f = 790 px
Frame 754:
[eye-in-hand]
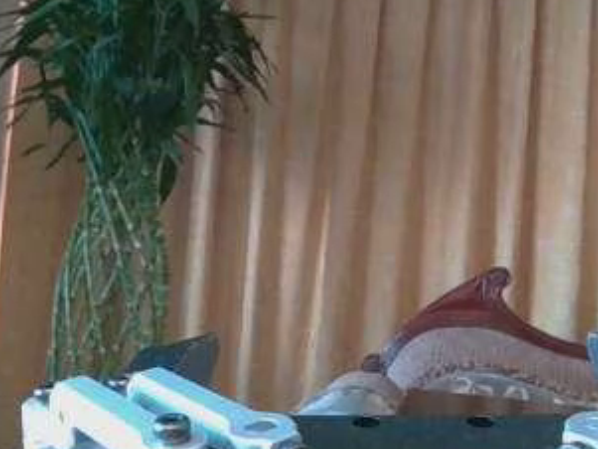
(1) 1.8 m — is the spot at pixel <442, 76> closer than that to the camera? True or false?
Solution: False
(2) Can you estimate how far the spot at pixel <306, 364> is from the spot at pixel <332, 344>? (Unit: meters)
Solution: Around 0.11 m, point to point.
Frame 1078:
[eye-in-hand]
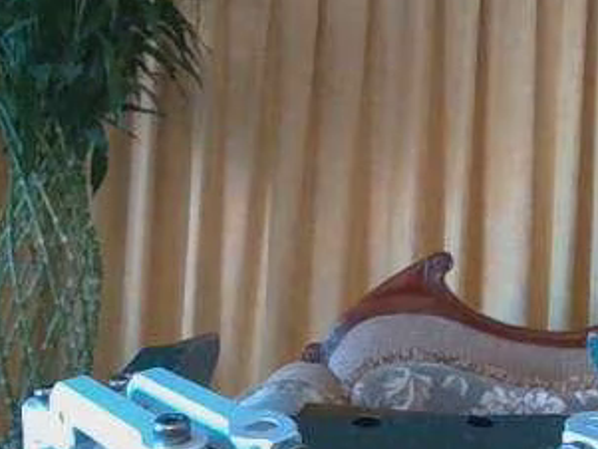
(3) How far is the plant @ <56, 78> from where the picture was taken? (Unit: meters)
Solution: Somewhere near 1.96 m.
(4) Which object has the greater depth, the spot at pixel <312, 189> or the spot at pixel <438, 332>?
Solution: Farther: the spot at pixel <312, 189>
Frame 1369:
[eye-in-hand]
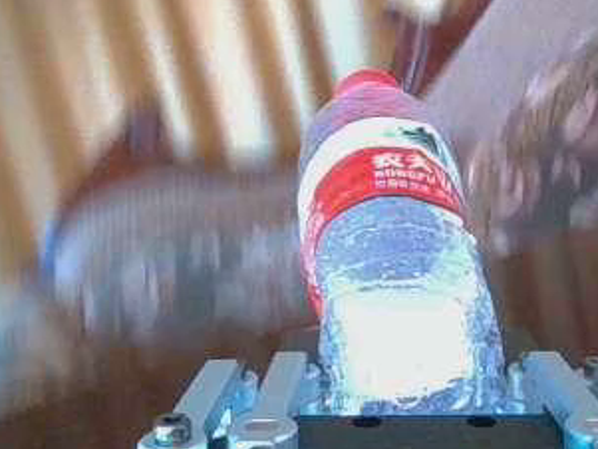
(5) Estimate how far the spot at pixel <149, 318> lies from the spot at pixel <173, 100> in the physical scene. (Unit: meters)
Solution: 0.90 m
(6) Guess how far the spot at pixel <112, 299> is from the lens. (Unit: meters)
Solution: About 1.42 m from the camera.
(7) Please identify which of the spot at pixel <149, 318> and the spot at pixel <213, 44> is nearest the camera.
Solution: The spot at pixel <149, 318>.
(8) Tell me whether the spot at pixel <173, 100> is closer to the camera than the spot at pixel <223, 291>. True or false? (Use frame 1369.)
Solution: False
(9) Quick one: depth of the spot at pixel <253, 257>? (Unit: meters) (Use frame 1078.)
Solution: It's about 2.68 m away.
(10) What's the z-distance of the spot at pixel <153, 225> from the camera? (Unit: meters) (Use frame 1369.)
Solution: I'd estimate 1.52 m.
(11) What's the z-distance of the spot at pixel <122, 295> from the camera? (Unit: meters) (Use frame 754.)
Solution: Close to 2.24 m.
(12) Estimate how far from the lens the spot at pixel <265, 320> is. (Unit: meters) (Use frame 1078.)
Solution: Close to 2.67 m.
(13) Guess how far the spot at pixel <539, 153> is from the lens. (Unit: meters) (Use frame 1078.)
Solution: 2.45 m, roughly.
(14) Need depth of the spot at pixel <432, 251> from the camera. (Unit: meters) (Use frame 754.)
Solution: Around 2.64 m.
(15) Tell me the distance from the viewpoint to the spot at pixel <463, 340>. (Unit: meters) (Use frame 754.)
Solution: Around 2.02 m.
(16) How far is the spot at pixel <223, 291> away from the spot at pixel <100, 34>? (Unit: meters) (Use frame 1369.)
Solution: I get 1.00 m.
